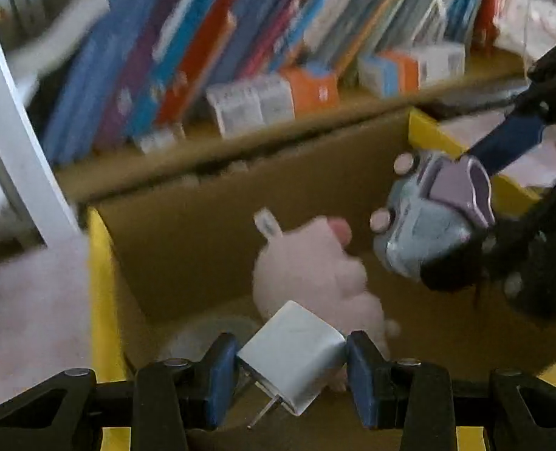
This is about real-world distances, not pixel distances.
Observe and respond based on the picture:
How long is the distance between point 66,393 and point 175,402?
0.025m

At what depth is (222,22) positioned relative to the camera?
18.74 inches

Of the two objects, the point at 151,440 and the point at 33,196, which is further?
the point at 33,196

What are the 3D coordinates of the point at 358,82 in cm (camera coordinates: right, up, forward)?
(10.2, 18.3, 55.6)

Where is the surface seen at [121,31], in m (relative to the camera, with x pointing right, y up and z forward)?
(-0.174, 0.215, 0.450)

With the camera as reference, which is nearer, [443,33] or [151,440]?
[151,440]

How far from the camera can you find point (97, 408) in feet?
0.287

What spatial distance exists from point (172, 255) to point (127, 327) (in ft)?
0.236

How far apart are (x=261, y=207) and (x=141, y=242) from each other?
8.5cm

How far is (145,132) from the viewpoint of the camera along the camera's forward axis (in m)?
0.514

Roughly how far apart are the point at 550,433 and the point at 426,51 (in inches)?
21.97

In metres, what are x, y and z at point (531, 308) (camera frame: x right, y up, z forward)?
(0.074, -0.024, 0.116)

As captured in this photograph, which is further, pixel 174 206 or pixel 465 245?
pixel 174 206

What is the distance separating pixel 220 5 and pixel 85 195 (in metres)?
0.262

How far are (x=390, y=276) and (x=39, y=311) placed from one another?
0.317 m

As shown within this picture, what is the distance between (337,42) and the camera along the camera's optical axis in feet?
1.759

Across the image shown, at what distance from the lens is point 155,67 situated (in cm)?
48.2

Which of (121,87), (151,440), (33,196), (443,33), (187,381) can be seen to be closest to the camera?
(151,440)

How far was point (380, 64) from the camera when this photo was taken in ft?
1.684

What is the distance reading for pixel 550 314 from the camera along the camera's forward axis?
0.363 feet

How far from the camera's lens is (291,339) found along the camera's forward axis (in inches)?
5.59

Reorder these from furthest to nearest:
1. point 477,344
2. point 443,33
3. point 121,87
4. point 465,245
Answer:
point 443,33 → point 121,87 → point 477,344 → point 465,245

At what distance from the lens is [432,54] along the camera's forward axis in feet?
1.730
